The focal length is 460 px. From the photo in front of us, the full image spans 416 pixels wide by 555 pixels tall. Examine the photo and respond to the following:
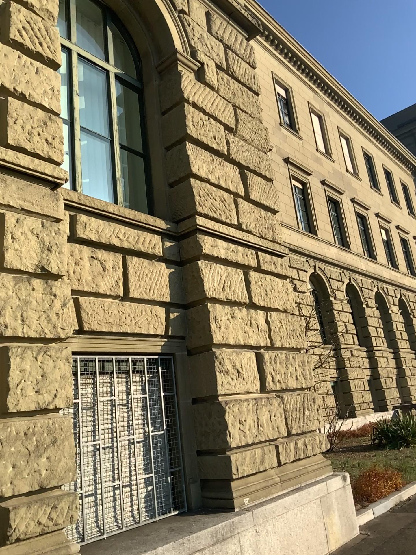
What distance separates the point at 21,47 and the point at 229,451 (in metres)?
4.21

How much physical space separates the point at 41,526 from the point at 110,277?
220 cm

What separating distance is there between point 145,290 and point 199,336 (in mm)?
761

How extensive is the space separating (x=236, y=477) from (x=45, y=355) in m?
2.49

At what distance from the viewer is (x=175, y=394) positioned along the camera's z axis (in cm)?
488

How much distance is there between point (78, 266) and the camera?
13.6 ft

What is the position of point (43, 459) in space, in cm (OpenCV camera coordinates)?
(-110, 126, 309)

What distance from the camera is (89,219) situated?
4.44 metres

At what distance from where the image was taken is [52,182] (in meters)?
3.85

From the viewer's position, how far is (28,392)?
3.14 meters

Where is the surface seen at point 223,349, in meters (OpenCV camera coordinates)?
(0.17, 0.84, 4.98)

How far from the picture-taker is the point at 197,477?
460 centimetres

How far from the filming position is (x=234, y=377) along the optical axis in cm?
495

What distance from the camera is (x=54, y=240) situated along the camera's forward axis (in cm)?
369

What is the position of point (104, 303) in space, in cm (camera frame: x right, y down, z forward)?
(-97, 30, 433)

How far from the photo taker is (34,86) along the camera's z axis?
13.0ft
